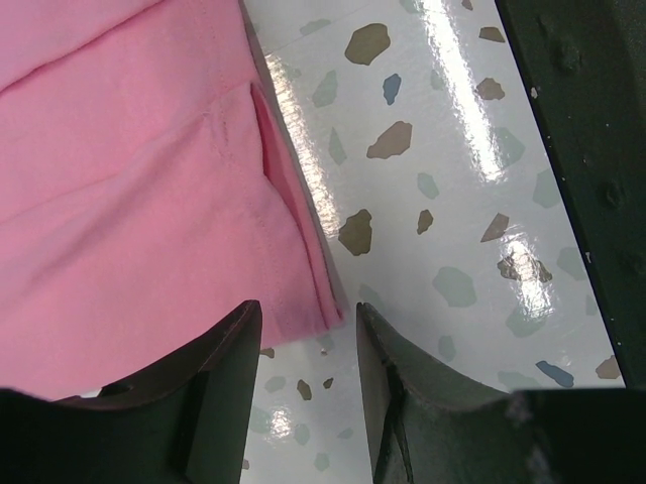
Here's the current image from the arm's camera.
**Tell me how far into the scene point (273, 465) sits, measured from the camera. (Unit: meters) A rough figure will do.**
Close to 0.19 m.

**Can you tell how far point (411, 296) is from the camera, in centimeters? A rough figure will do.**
It's 17 cm away.

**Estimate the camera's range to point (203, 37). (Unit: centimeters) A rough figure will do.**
Around 17 cm.

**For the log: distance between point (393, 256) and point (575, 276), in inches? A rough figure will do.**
Looks like 3 in.

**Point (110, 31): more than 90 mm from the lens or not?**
Yes

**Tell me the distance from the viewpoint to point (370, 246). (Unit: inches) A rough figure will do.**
Looks like 7 in.

